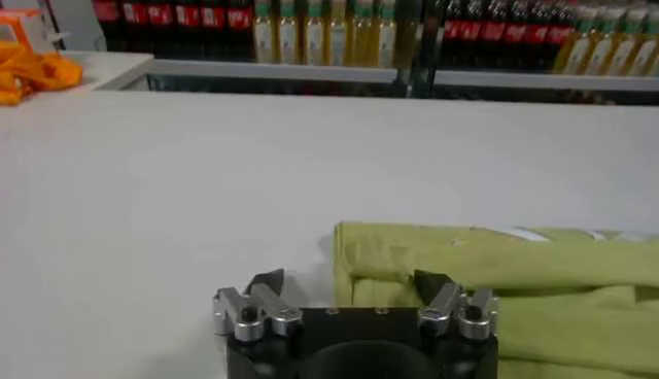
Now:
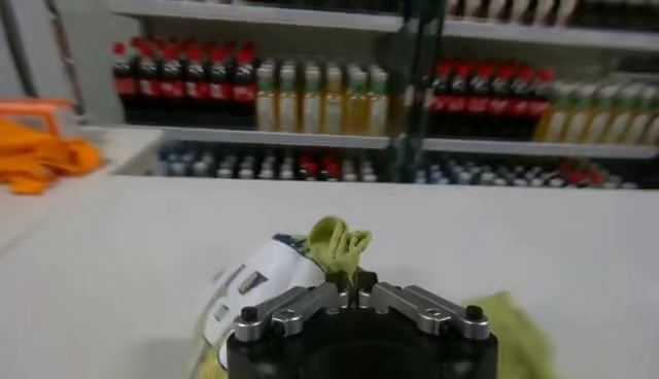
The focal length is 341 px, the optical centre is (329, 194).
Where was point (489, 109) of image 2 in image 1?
[506, 37]
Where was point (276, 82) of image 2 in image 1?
[275, 7]
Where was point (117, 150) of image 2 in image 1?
[101, 70]
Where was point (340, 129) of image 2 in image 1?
[345, 61]
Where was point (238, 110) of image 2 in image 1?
[233, 41]
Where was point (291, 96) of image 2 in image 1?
[292, 22]
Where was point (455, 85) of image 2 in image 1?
[470, 9]
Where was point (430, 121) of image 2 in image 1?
[443, 50]
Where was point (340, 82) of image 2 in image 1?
[345, 6]
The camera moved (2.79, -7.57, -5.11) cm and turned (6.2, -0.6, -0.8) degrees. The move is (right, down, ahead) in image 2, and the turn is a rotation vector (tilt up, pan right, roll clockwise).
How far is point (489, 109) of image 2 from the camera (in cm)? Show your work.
In image 1: (506, 37)
Lens distortion: small
With the camera's turn undone = (506, 37) rotated by (-6.2, 0.6, 0.8) degrees = (505, 81)
Disparity in y = 81 - 109 = -28 px
Pixels from centre = 81 - 194 = -113 px
Depth = (focal length * move down - pixels from centre * move ahead) / disparity = (341 * (-7.57) - (-113) * (-5.11)) / (-28) = (-2581.37 - 577.43) / (-28) = -3158.8 / (-28) = 112.8 cm
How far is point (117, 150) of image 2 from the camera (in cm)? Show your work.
In image 1: (101, 70)
Lens distortion: small
With the camera's turn undone = (101, 70) rotated by (-6.2, 0.6, 0.8) degrees = (115, 108)
Disparity in y = 108 - 150 = -42 px
Pixels from centre = 108 - 194 = -86 px
Depth = (focal length * move down - pixels from centre * move ahead) / disparity = (341 * (-7.57) - (-86) * (-5.11)) / (-42) = (-2581.37 - 439.46) / (-42) = -3020.83 / (-42) = 71.9 cm
